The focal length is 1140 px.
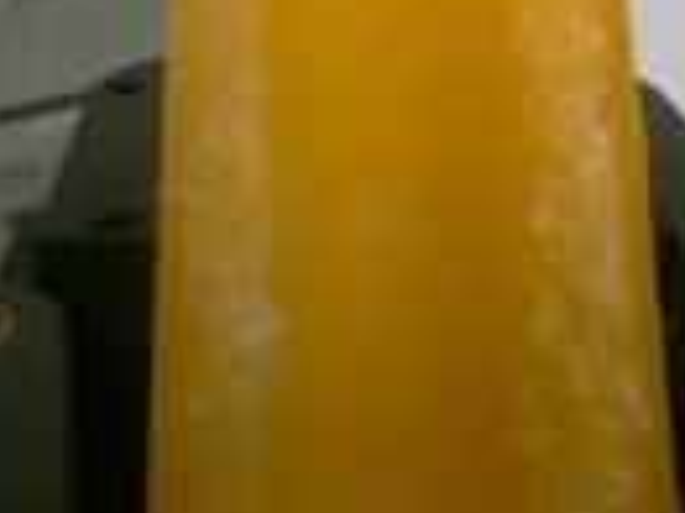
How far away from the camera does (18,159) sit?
0.167 meters

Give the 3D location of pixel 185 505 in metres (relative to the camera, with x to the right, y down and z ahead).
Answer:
(-0.010, 0.016, 0.072)

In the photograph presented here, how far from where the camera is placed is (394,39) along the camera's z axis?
3.07 inches

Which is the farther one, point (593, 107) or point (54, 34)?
point (54, 34)

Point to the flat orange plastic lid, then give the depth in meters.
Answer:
[400, 201], 0.076 meters

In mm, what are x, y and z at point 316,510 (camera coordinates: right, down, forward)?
(-2, 16, 72)

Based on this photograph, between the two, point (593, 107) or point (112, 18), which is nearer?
point (593, 107)

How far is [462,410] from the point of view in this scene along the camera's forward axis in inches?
2.90

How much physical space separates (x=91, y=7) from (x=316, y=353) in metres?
0.112

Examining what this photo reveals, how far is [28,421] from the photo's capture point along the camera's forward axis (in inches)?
2.67

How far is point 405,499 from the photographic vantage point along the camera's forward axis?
0.237 ft

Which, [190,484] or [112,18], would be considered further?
[112,18]

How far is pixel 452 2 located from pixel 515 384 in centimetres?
2.6

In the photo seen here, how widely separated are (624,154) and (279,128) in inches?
0.93

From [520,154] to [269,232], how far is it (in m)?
0.018

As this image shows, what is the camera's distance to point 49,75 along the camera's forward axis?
0.170 meters

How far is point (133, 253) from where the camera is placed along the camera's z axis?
0.082 meters

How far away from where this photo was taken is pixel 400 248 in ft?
0.248
